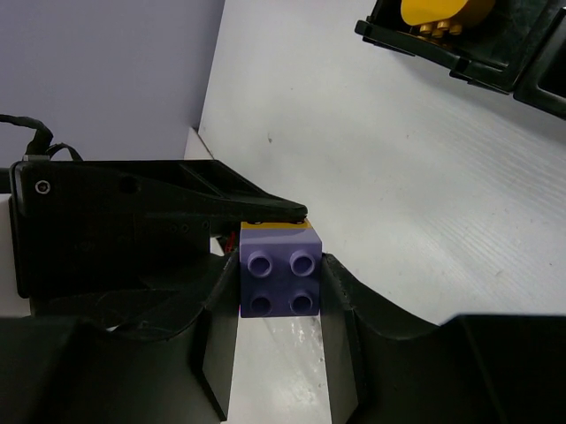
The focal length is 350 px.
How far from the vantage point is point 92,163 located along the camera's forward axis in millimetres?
155

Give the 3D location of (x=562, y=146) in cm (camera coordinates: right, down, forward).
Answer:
(18.8, -4.3, 22.9)

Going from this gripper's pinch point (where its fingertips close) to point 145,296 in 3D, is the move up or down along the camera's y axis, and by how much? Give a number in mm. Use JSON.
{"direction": "down", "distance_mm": 20}

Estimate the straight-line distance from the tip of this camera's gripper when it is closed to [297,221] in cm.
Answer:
2.2

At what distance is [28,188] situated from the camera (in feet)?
0.462

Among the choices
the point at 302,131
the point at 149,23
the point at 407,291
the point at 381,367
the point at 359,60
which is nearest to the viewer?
the point at 381,367

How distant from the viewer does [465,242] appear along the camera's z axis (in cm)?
28.8

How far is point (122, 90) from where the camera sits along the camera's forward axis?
0.705 m

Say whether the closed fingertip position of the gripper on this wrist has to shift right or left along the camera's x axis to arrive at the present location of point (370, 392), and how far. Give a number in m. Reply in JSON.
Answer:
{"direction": "right", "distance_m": 0.016}

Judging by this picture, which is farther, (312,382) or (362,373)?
(312,382)

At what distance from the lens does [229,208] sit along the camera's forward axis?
0.160 meters

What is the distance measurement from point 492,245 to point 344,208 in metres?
0.166

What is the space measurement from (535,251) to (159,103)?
72.7 cm

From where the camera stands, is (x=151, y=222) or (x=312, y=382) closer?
(x=151, y=222)

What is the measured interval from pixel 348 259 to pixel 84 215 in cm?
30.1

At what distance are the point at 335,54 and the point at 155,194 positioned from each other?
32.7cm

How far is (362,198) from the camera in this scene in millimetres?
382

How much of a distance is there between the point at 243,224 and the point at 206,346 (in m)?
0.082

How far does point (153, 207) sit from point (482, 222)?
0.248 m

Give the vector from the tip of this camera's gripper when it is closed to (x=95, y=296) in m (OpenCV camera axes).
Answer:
(-0.084, 0.018, 0.008)

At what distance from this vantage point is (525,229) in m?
0.250

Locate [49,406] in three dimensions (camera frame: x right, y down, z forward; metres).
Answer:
(-0.022, 0.019, 0.033)

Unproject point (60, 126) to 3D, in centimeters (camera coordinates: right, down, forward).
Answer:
(-44.2, -16.9, 69.4)

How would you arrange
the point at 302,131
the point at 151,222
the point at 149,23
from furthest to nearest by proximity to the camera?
the point at 149,23
the point at 302,131
the point at 151,222

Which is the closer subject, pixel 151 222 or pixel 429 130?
pixel 151 222

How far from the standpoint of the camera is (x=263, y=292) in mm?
133

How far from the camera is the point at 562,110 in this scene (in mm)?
165
